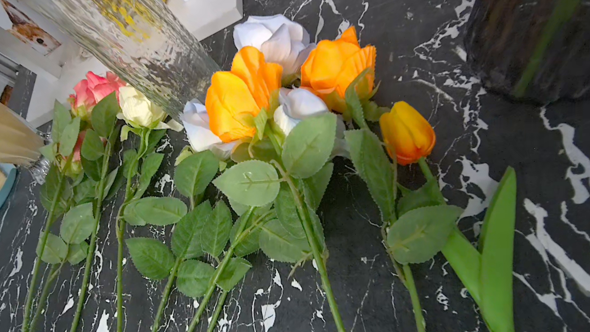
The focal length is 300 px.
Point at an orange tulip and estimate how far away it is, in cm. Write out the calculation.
Location: (407, 131)
Edges: (385, 113), (425, 156)
Size in the image = √((425 − 385)² + (156 − 113)²) = 59 px
True size ≈ 4.2 cm
Depth = focal length × true size ÷ size in the image = 300 × 4.2 ÷ 59 = 21.4 cm
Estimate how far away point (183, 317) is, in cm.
30.3
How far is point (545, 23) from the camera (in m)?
0.17
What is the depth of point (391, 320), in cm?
22.0
